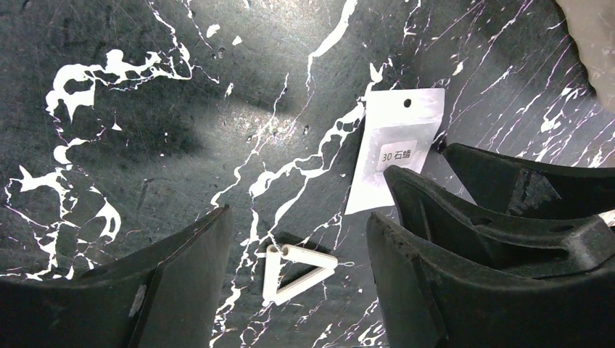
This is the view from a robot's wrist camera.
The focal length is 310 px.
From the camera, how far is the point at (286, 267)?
251 mm
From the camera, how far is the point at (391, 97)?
192 mm
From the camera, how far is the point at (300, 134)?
187 mm
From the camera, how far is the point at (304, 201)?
219 mm
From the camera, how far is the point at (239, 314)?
264 mm
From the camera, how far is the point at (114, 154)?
156 mm
